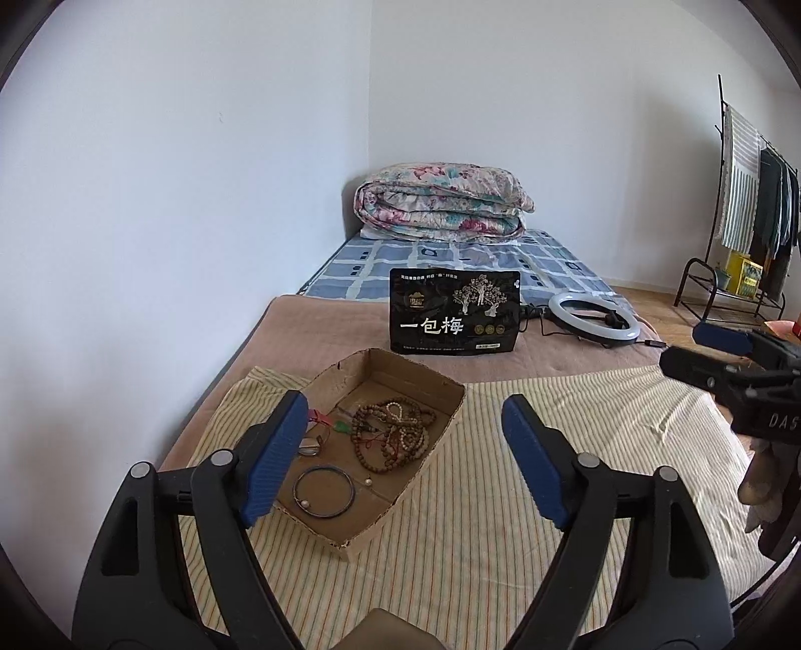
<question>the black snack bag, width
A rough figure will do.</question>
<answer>approximately 151 mm</answer>
